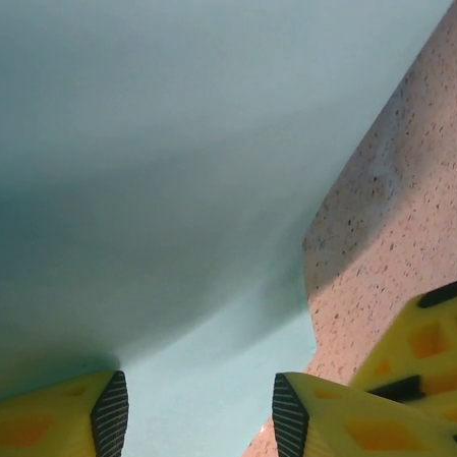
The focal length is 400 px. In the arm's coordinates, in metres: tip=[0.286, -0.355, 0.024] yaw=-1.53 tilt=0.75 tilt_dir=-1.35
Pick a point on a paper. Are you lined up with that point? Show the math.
Paper: at (122, 183)
Going straight down, the gripper lands at: (165, 364)
Error right in the picture ≈ -0.009 m
Error up in the picture ≈ 0.048 m
Picture right, in the arm's axes = (cos(yaw), sin(yaw)) = (cos(-1.53), sin(-1.53)) = (0.041, -0.999)
Picture up, in the arm's axes = (-sin(yaw), cos(yaw)) = (0.999, 0.041)
Move = error right * picture right + error up * picture up = -0.009 * (0.041, -0.999) + 0.048 * (0.999, 0.041) = (0.048, 0.011) m
New position = tip + move = (0.286, -0.355) + (0.048, 0.011) = (0.334, -0.344) m
Length of the move = sqrt(0.048^2 + 0.011^2) = 0.049 m
Lined up (within 0.02 m)? 0.049 >= 0.02, so no
